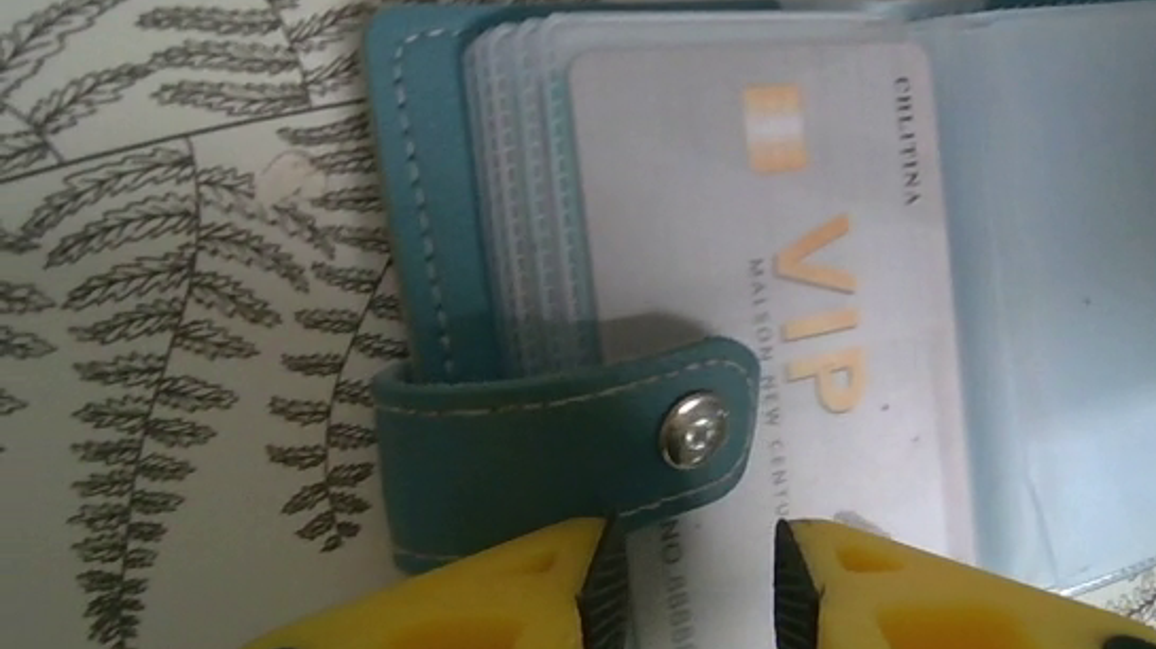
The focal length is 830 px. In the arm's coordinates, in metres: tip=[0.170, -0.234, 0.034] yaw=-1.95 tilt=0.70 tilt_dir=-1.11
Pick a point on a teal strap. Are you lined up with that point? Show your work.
Teal strap: at (488, 463)
Spot straight below the gripper: (663, 535)
Gap right in the image ~ -0.022 m
Gap up in the image ~ 0.013 m
Image right, in the arm's axes = (cos(yaw), sin(yaw)) = (cos(-1.95), sin(-1.95)) = (-0.370, -0.929)
Image up, in the arm's axes = (-sin(yaw), cos(yaw)) = (0.929, -0.370)
Move = gap right * image right + gap up * image up = -0.022 * (-0.370, -0.929) + 0.013 * (0.929, -0.370) = (0.020, 0.016) m
Target = tip + move = (0.170, -0.234) + (0.020, 0.016) = (0.190, -0.218) m
Length of the move = sqrt(0.020**2 + 0.016**2) = 0.026 m
Lined up (within 0.02 m)? 0.026 >= 0.02, so no
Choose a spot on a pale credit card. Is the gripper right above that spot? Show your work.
Pale credit card: at (760, 183)
Spot straight below the gripper: (663, 535)
Gap right in the image ~ 0.015 m
Gap up in the image ~ 0.045 m
Image right, in the arm's axes = (cos(yaw), sin(yaw)) = (cos(-1.95), sin(-1.95)) = (-0.370, -0.929)
Image up, in the arm's axes = (-sin(yaw), cos(yaw)) = (0.929, -0.370)
Move = gap right * image right + gap up * image up = 0.015 * (-0.370, -0.929) + 0.045 * (0.929, -0.370) = (0.036, -0.031) m
Target = tip + move = (0.170, -0.234) + (0.036, -0.031) = (0.206, -0.265) m
Length of the move = sqrt(0.036**2 + (-0.031)**2) = 0.048 m
Lined up (within 0.02 m)? 0.048 >= 0.02, so no
